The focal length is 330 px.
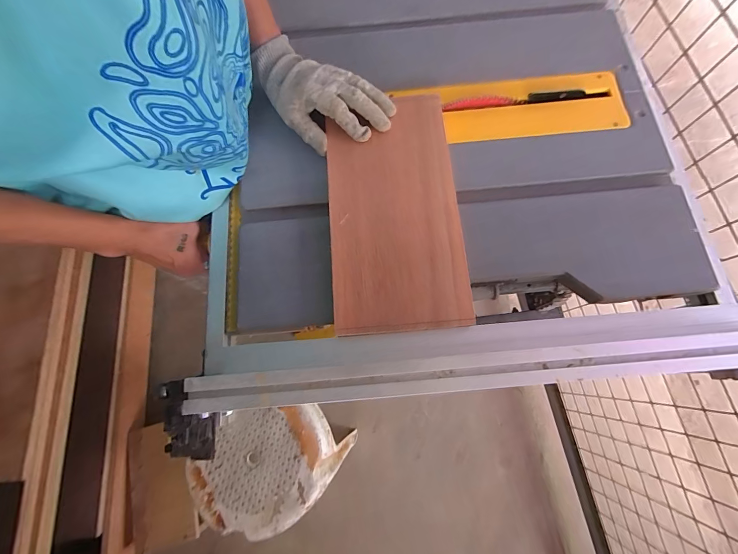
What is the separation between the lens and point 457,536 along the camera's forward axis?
3.387 feet

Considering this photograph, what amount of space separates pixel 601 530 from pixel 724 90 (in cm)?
110.1

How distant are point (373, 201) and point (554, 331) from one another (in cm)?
25.2

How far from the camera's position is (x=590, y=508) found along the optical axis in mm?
968

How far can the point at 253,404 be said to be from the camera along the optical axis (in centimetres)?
29.1

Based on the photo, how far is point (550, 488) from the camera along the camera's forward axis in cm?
102.9

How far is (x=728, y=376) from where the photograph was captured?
1.232 ft

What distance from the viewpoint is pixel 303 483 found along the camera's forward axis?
709 millimetres

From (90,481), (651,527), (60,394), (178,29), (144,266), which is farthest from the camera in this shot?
(144,266)

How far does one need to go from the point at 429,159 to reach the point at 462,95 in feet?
0.381

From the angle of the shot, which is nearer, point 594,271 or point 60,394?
point 594,271

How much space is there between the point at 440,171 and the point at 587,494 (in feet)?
3.653

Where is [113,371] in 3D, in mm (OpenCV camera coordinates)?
(-795, 294, 1027)

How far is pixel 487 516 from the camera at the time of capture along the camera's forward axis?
1.043 meters

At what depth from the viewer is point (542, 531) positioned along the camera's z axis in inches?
40.00

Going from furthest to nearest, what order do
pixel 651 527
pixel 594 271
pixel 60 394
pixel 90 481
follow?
pixel 90 481 > pixel 60 394 > pixel 651 527 > pixel 594 271

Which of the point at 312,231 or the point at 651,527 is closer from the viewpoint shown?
the point at 312,231

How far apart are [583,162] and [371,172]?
1.118 feet

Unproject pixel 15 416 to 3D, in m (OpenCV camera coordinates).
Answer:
(-0.811, 0.319, 0.757)

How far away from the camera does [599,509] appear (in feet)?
3.062

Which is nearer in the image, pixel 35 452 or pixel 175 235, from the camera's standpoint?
pixel 175 235

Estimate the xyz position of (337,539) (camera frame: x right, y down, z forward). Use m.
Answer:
(-0.100, 0.825, 1.039)

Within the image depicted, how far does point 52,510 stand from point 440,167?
115.2 cm
